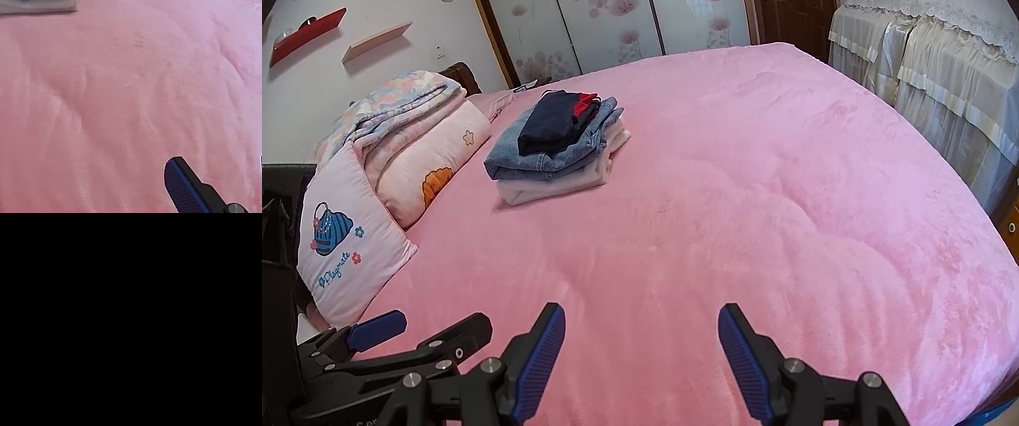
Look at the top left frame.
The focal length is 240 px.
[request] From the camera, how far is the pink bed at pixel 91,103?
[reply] About 354mm from the camera.
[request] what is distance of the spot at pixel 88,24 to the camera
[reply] It's about 463mm away.
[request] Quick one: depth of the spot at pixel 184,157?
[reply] The camera is 334mm from the spot at pixel 184,157.
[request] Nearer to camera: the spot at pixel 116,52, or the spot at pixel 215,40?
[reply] The spot at pixel 116,52.
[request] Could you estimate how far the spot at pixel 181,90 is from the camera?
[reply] Looks like 404mm.
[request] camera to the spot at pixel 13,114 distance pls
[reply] 317mm or so.
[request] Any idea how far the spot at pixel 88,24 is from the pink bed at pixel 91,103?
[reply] It comes to 199mm.
